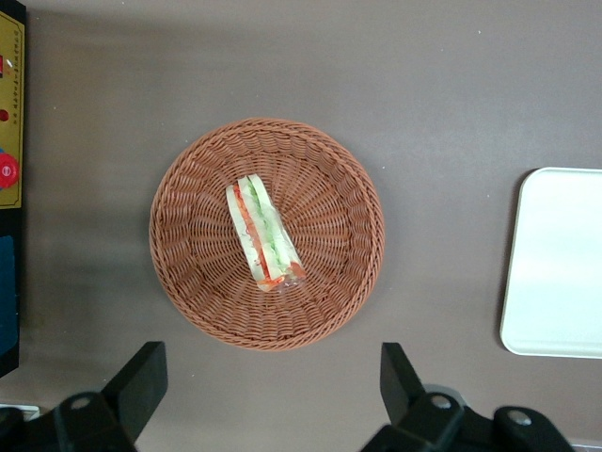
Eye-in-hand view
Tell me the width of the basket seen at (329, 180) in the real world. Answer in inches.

11.4 inches

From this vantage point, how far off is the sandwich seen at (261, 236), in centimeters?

40.7 centimeters

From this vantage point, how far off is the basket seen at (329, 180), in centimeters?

47.8 centimeters

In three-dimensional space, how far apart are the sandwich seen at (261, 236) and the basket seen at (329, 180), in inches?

5.1 inches

